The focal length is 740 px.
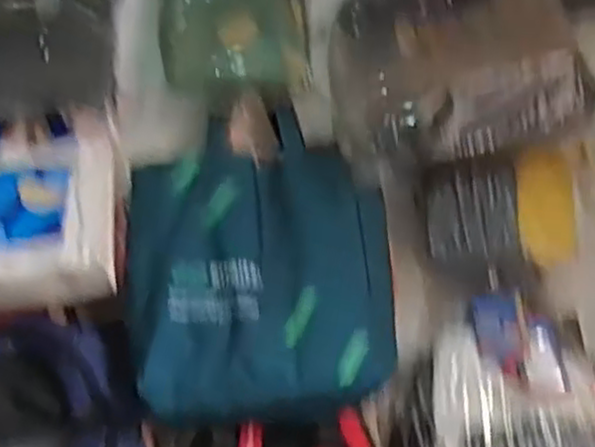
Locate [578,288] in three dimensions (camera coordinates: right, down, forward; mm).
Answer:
(466, 108, 1231)

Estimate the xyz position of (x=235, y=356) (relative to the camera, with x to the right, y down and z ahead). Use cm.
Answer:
(-8.8, 18.8, 104.8)

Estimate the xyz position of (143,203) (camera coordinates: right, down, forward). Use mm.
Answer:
(-249, -32, 1198)

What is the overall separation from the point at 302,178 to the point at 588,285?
506mm

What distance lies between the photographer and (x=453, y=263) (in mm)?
1189

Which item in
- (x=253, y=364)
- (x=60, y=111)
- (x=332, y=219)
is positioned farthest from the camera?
(x=60, y=111)

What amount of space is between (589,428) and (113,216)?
0.80m

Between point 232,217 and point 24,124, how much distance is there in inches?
16.24

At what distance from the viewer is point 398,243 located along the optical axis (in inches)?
48.52

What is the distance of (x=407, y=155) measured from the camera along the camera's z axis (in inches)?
42.81

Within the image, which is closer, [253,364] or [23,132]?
[253,364]

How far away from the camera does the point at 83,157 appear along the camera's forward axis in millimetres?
1181

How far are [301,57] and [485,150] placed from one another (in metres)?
0.36

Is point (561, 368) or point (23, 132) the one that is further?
point (23, 132)

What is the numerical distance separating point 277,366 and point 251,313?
0.281 feet

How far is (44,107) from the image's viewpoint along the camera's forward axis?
4.182 ft

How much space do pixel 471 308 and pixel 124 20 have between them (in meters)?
0.79

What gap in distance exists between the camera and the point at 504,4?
128.8cm

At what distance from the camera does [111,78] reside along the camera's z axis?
1.30m

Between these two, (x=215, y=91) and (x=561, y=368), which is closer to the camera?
(x=561, y=368)

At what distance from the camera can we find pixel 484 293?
1184 mm

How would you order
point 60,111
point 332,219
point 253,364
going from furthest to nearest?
point 60,111 → point 332,219 → point 253,364

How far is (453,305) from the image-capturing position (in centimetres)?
121.5
